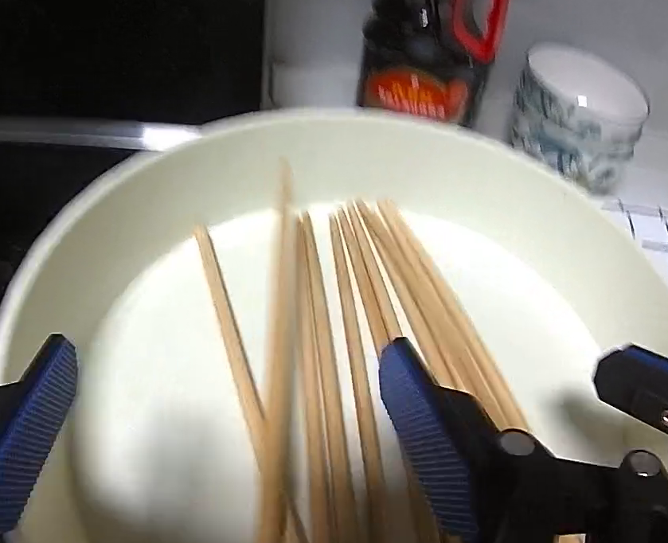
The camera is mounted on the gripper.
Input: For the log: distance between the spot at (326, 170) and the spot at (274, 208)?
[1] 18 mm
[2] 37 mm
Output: 2
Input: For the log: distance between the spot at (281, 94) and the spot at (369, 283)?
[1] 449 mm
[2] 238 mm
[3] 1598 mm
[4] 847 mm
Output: 2
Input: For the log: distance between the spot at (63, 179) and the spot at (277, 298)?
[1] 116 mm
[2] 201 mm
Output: 2
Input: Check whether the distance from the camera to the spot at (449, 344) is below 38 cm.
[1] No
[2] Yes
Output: 2
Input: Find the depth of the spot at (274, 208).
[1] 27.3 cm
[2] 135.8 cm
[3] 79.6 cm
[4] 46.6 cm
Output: 1
